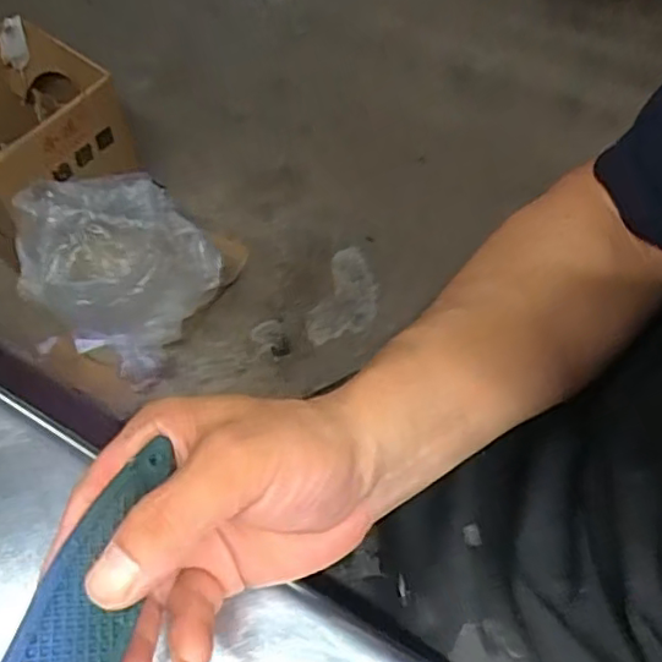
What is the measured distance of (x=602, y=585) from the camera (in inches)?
13.43

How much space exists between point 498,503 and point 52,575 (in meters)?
0.28

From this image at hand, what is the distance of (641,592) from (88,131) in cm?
98.9

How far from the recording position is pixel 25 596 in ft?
1.02

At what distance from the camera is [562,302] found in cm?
33.6

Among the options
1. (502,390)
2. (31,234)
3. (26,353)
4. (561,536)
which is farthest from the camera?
(26,353)

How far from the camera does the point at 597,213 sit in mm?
349

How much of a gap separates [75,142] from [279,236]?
440 millimetres

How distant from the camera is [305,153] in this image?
145.8 cm

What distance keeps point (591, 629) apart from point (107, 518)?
240 millimetres

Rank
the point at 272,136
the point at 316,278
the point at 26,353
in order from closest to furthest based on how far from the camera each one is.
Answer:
the point at 26,353 → the point at 316,278 → the point at 272,136

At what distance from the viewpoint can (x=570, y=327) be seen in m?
0.34

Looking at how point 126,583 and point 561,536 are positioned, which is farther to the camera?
point 561,536

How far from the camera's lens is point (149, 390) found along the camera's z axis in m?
1.16

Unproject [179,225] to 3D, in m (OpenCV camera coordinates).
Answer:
(-0.225, -0.156, 1.008)

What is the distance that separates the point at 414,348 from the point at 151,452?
0.401 ft

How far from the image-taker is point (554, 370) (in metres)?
0.34

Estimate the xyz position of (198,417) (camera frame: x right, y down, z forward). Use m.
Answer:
(-0.050, 0.032, 0.255)

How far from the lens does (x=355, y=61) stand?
175.7 cm

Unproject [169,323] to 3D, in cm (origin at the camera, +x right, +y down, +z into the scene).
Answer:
(-25.4, -1.2, 107.0)

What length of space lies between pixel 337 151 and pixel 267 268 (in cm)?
33.4

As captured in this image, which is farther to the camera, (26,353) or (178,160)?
(178,160)

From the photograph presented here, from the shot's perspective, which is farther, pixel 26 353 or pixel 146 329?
pixel 26 353
